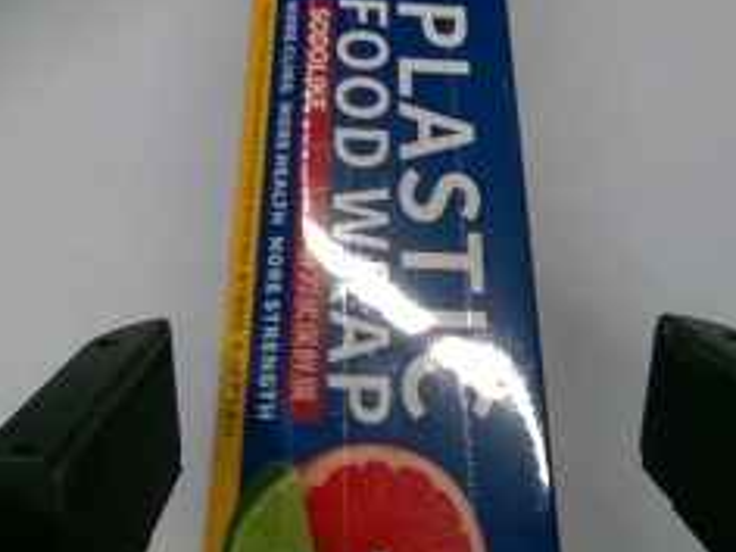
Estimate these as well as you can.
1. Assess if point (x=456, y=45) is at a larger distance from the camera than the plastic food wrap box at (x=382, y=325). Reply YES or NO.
YES
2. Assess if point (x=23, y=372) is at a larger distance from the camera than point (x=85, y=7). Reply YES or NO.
NO
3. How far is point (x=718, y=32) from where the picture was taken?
21.8 cm
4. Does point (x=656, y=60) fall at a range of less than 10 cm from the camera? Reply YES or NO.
NO
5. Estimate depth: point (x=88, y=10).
21.3 cm
